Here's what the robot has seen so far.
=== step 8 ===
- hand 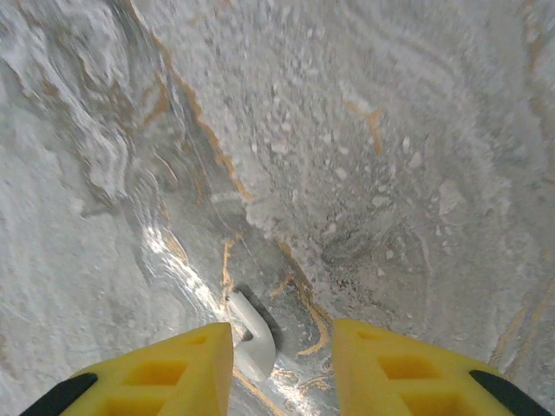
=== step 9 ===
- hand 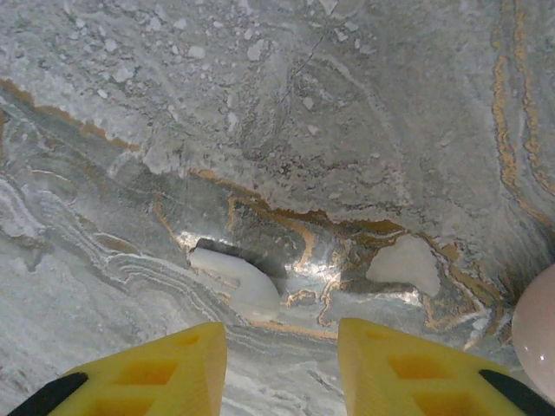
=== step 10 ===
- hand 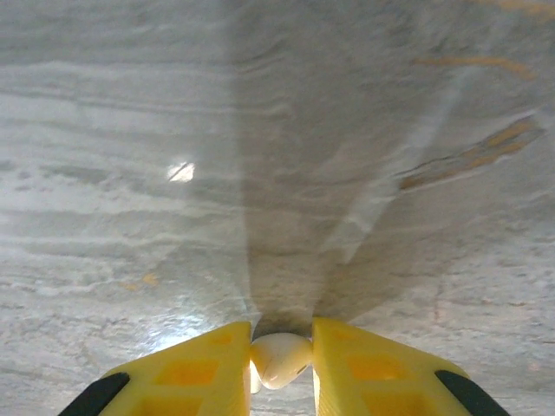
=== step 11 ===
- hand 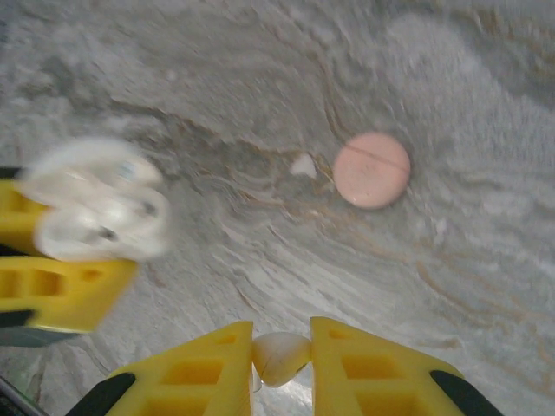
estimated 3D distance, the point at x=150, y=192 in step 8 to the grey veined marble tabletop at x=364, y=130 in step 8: 8 centimetres.
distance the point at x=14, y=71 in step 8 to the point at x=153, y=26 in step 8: 7 centimetres.
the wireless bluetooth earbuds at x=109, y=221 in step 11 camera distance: 12 centimetres.
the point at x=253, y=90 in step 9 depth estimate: 9 centimetres.
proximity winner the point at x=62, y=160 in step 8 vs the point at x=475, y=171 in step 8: The point at x=475, y=171 in step 8.
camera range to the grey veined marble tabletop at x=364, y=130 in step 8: 11 centimetres.
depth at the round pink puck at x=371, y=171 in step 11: 21 centimetres.
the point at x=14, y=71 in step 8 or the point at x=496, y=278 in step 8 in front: The point at x=496, y=278 in step 8.
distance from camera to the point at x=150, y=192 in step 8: 13 centimetres.
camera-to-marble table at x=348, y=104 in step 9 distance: 9 centimetres.
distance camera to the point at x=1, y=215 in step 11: 13 centimetres.
